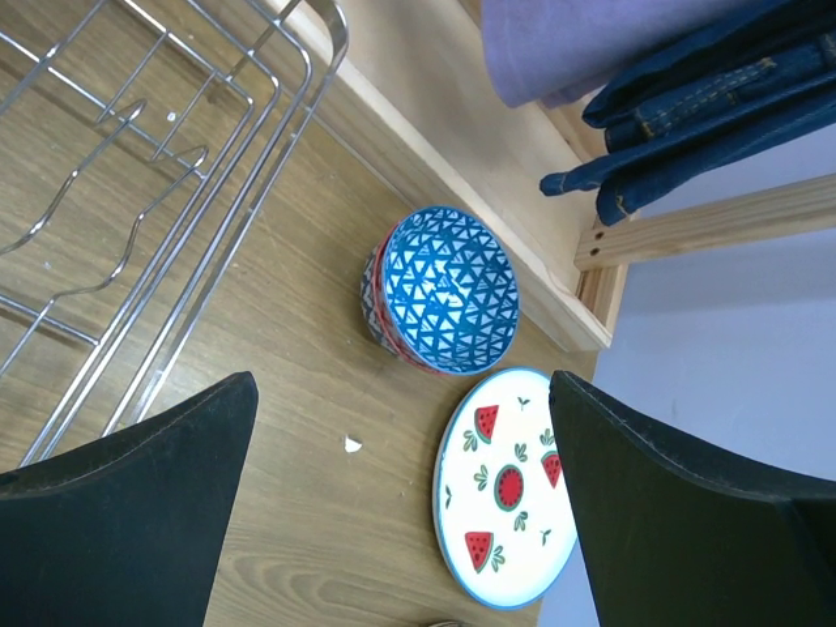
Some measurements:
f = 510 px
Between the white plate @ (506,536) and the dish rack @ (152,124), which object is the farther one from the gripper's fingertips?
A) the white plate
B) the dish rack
A)
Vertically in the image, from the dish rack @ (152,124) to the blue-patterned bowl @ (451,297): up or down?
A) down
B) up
A)
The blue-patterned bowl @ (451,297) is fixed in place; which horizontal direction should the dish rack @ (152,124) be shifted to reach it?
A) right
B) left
A)
